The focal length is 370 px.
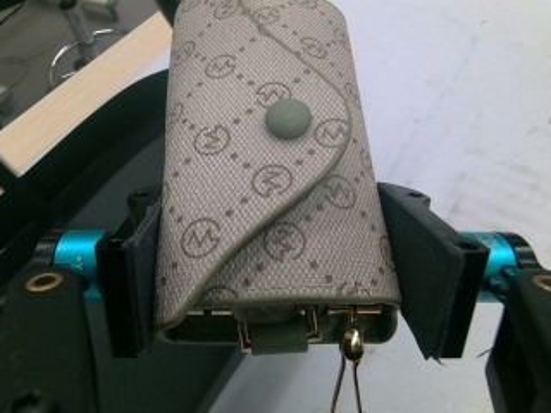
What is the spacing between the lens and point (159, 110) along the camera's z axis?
0.241 metres

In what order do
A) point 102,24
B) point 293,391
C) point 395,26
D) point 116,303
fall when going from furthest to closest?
1. point 102,24
2. point 395,26
3. point 293,391
4. point 116,303

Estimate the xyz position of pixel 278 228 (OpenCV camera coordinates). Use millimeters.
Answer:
(0, 4, 68)

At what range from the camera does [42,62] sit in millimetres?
1265

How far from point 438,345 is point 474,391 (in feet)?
0.401

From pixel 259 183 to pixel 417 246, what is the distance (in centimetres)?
3.1

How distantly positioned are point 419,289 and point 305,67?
0.168 feet

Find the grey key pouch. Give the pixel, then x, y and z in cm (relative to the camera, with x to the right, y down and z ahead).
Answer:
[267, 164], at (-0.2, -0.8, 7.2)

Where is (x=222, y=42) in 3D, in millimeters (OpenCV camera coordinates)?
(-13, -40, 89)

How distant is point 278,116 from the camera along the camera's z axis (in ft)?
0.245

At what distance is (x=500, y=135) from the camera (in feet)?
0.796

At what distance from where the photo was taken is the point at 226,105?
0.260ft

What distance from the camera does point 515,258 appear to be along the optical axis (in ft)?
0.235

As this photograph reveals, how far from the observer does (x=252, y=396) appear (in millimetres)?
161

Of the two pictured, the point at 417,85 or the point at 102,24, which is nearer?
the point at 417,85

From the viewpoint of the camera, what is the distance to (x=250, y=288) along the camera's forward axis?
0.063 metres

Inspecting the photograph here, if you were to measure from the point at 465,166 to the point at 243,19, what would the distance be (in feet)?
0.593

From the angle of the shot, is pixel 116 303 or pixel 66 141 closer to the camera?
pixel 116 303
